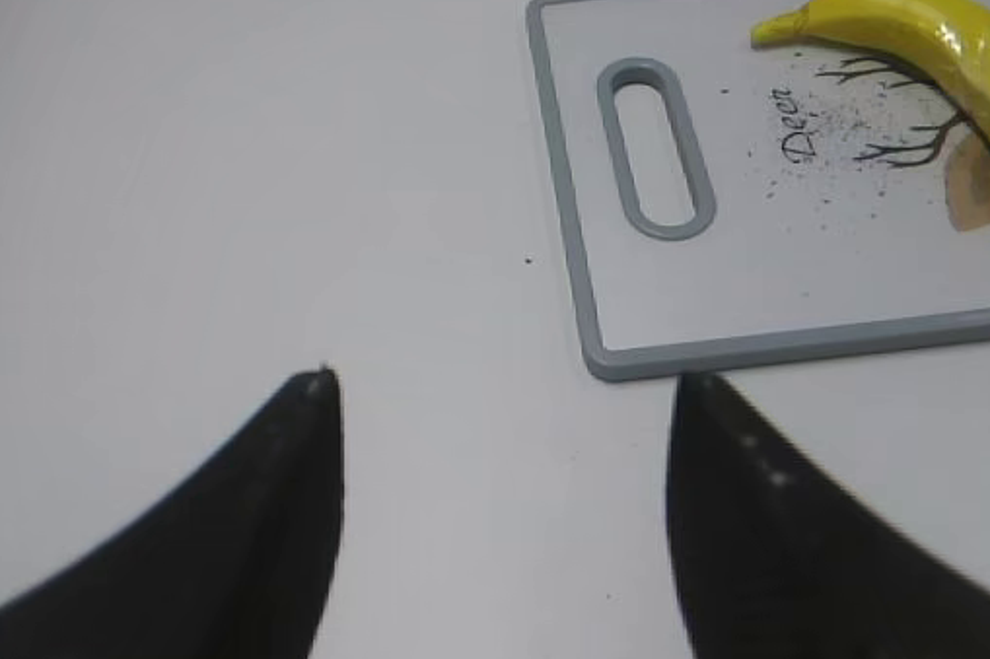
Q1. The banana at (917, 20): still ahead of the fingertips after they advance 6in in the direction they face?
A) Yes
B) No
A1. A

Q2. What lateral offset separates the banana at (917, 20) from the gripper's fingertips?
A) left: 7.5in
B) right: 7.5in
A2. B

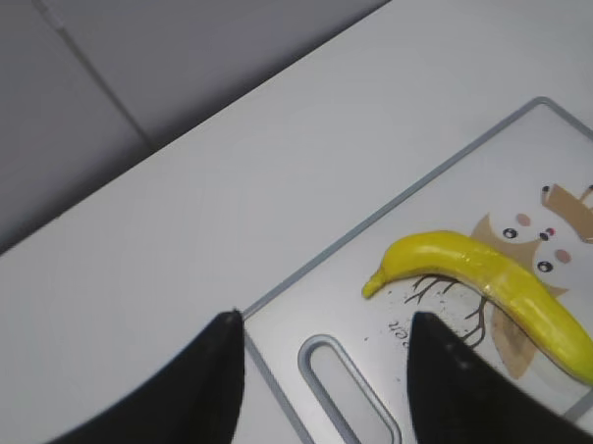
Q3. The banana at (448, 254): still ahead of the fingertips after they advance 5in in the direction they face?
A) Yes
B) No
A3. A

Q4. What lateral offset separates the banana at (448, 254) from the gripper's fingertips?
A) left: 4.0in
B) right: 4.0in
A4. B

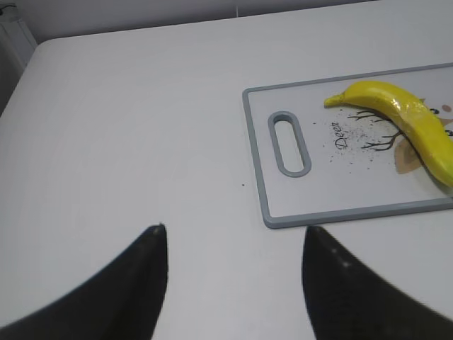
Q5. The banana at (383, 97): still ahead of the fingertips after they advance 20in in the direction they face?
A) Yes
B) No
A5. B

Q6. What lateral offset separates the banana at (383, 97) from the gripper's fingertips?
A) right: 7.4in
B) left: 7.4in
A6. A

